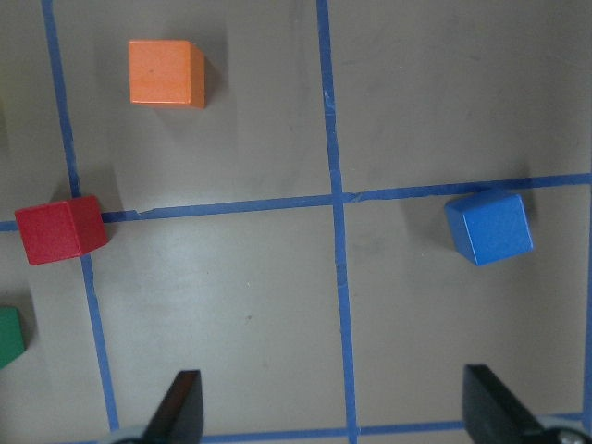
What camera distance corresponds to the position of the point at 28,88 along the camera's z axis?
1.270 ft

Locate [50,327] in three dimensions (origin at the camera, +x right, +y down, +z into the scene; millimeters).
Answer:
(-244, 103, 424)

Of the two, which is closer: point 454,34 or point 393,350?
point 454,34

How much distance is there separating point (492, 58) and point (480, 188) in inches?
4.44

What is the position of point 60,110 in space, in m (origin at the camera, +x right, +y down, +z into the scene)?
(-0.215, -0.103, 0.390)

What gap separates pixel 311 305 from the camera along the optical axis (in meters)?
0.416

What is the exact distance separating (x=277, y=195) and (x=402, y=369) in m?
0.212

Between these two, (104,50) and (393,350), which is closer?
(104,50)

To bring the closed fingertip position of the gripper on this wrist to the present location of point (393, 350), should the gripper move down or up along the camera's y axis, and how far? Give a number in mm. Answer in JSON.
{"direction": "down", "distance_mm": 67}

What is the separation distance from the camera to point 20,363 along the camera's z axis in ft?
1.416

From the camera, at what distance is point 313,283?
412mm

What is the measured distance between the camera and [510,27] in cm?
36.8

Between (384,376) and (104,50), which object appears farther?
(384,376)

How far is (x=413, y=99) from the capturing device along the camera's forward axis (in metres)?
0.380

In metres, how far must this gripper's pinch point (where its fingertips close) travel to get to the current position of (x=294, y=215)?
0.250

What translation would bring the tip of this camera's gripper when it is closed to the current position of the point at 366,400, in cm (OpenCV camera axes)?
(5.8, 12.0, 27.2)

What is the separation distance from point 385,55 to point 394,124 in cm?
6.0

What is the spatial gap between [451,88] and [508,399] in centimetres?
31.7

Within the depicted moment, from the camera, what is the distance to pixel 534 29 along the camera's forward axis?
367 millimetres

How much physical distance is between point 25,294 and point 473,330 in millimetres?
439

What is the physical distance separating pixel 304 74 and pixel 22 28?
0.254 m

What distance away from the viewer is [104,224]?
1.335ft

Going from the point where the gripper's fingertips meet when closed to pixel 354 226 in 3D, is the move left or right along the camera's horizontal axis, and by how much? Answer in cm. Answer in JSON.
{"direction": "right", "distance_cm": 4.2}

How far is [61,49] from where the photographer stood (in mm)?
380

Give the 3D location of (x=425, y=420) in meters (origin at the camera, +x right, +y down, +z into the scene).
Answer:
(0.131, 0.200, 0.435)
